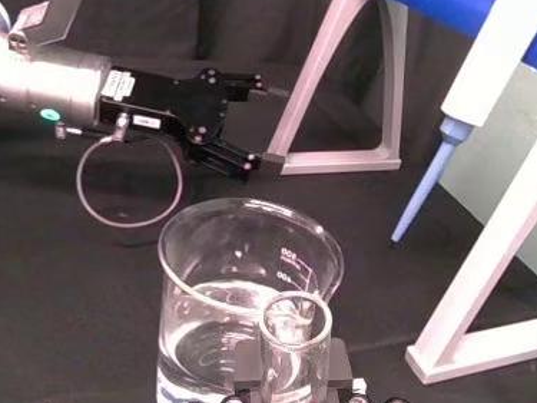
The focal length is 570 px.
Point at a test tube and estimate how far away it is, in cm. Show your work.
Pixel: (295, 321)
Edges: (262, 381), (327, 381)
Size in the image = 327 − 262 = 65 px
Physical size ≈ 1.6 cm
Depth = focal length × physical size / size in the image = 570 × 1.6 / 65 = 14.0 cm
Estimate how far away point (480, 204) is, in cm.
102.7
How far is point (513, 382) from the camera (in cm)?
39.5
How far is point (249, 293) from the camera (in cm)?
33.9
